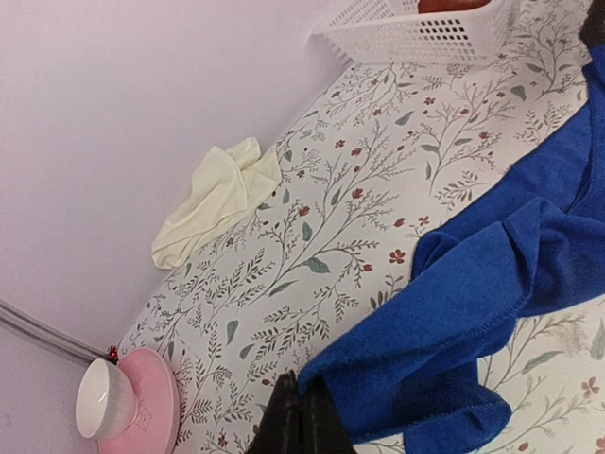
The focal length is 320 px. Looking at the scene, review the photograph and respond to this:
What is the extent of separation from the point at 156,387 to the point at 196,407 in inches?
3.19

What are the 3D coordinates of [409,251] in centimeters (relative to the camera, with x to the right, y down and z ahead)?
(10.5, 2.6, 29.5)

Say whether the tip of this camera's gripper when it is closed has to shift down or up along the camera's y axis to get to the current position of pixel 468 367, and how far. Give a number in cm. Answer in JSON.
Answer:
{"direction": "down", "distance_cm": 4.9}

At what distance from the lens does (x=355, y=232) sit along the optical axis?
1.134 feet

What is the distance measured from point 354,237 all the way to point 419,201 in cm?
8.0

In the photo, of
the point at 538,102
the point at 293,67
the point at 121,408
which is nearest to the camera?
the point at 538,102

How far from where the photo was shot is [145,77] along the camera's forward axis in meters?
0.410

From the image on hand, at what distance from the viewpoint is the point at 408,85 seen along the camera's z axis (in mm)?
441

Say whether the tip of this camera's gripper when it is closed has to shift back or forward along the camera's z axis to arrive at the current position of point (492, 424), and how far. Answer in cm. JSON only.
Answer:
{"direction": "forward", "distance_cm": 7.5}

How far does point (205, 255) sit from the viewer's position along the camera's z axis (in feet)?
1.580

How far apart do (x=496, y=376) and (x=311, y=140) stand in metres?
0.412

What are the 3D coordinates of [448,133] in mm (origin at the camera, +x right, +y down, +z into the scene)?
(177, -106, 347)

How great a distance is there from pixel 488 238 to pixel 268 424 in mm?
199

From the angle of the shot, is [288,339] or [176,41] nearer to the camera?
[288,339]

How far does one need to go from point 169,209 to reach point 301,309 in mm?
300

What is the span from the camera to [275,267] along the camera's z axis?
384 mm

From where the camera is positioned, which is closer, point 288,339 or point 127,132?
point 288,339

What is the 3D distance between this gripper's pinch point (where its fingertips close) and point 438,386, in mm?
137

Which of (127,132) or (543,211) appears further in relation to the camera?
(127,132)

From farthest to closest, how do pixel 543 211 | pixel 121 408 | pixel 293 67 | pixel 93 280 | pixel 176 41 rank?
pixel 293 67 → pixel 93 280 → pixel 176 41 → pixel 121 408 → pixel 543 211

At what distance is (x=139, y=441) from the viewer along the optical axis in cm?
33.1

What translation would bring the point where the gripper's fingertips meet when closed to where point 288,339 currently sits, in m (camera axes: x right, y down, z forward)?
(-0.012, 0.066, 0.222)

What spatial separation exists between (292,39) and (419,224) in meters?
0.418

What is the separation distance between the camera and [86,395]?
0.362 metres

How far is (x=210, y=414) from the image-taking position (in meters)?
0.310

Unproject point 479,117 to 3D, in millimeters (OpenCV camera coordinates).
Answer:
(214, -126, 331)

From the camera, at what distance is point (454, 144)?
332 millimetres
